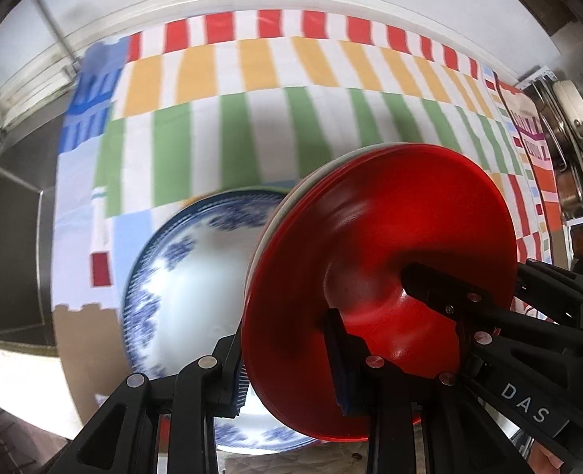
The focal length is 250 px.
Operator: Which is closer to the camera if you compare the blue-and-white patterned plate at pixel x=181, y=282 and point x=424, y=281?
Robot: point x=424, y=281
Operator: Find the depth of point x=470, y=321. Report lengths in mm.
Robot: 75
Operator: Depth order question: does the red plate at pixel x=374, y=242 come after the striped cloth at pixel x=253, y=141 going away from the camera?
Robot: no
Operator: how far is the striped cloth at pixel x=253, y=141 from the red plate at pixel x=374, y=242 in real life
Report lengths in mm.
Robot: 156
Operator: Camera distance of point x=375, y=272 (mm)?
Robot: 133
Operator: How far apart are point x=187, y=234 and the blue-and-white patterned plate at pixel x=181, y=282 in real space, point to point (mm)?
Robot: 37
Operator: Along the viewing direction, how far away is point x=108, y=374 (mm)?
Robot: 164
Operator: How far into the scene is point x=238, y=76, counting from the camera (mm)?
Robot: 234
